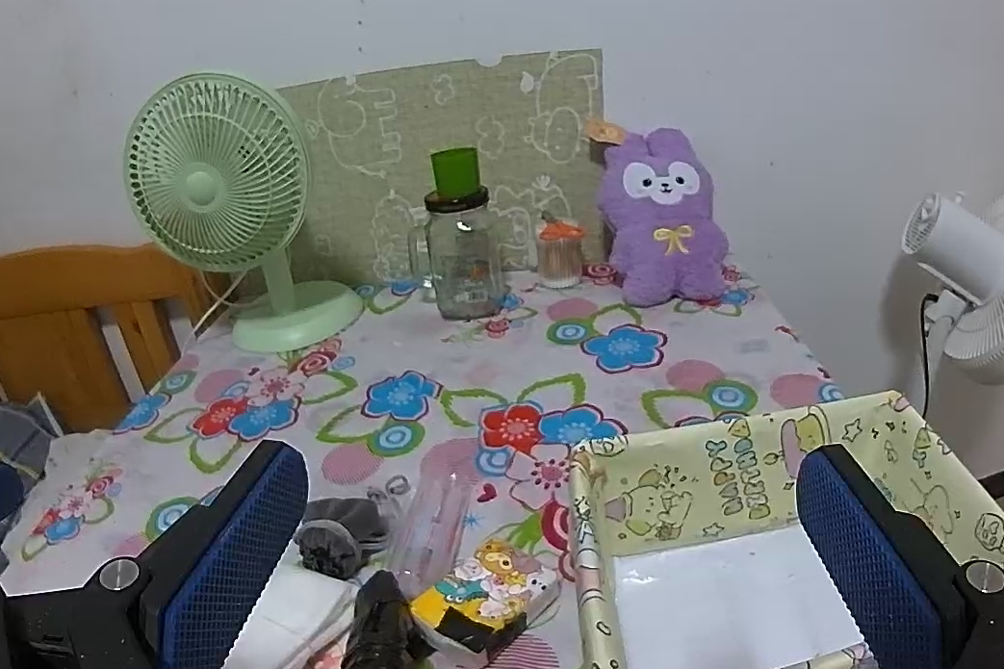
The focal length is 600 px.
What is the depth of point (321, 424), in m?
0.492
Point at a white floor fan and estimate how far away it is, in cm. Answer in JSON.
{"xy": [999, 280], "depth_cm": 61.4}
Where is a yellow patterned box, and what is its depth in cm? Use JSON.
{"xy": [759, 583], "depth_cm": 28.9}
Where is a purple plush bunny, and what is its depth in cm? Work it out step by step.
Location: (662, 222)
Edge pixels: (609, 229), (713, 210)
Apparent size = √((713 − 609)² + (229 − 210)²) = 106 px
Physical size ≈ 12.4 cm
Distance from the camera = focal length × physical size ÷ apparent size = 600 × 12.4 ÷ 106 = 70.2 cm
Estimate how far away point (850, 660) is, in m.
0.159
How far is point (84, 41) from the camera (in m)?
0.631
